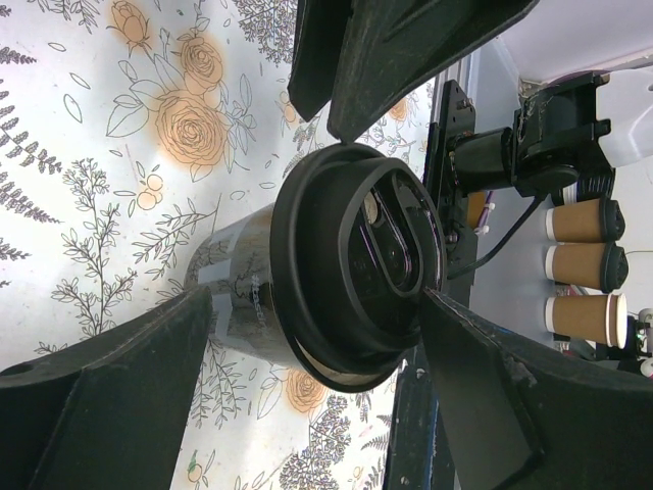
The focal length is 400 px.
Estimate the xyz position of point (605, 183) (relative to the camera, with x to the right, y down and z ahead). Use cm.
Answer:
(52.4, -11.9, 72.2)

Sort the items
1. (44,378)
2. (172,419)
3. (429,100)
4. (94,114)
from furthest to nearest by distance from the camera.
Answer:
1. (429,100)
2. (94,114)
3. (172,419)
4. (44,378)

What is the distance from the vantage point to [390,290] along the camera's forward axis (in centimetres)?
13.7

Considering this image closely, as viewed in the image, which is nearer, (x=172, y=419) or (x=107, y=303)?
(x=172, y=419)

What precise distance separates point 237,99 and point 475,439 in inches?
8.46

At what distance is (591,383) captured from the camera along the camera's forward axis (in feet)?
0.206

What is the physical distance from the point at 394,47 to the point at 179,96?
0.128 meters

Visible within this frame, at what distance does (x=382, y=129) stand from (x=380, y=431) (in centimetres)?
25.3

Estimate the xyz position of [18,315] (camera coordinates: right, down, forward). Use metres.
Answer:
(-0.117, 0.026, 0.155)

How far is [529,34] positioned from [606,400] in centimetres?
70.1

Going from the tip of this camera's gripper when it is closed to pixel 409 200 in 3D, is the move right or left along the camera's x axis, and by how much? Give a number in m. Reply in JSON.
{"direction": "right", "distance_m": 0.036}

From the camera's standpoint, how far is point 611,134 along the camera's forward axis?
1.029 feet

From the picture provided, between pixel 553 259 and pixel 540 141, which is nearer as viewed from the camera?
pixel 540 141

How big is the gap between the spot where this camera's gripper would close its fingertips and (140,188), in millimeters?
107

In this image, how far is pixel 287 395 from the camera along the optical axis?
0.829 ft

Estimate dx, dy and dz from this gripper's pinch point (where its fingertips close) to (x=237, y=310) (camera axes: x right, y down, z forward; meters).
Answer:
(-0.031, 0.007, 0.009)

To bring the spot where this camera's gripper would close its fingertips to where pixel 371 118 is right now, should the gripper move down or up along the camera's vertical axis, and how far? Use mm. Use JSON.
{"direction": "up", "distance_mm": 64}

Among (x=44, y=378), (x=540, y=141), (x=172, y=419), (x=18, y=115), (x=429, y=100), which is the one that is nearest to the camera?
(x=44, y=378)

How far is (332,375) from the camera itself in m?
0.138

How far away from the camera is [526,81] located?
26.56 inches

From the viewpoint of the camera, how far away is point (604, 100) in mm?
322

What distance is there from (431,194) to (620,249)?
0.451 m

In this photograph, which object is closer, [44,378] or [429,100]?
[44,378]

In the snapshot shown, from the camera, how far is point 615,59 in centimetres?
60.4

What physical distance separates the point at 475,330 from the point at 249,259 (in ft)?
0.273

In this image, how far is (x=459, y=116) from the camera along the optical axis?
460 mm

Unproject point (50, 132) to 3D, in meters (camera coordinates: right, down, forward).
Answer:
(-0.113, -0.049, 0.167)
